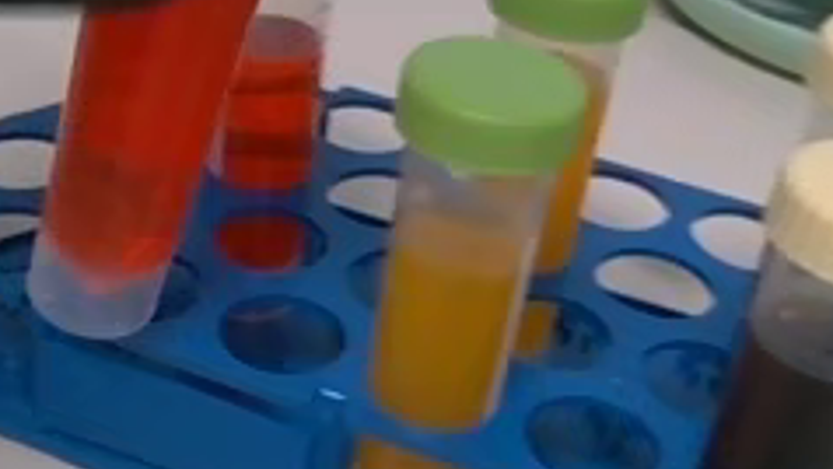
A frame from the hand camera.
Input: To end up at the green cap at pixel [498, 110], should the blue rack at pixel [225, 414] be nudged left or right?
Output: right
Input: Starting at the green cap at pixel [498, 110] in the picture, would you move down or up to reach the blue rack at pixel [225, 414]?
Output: down
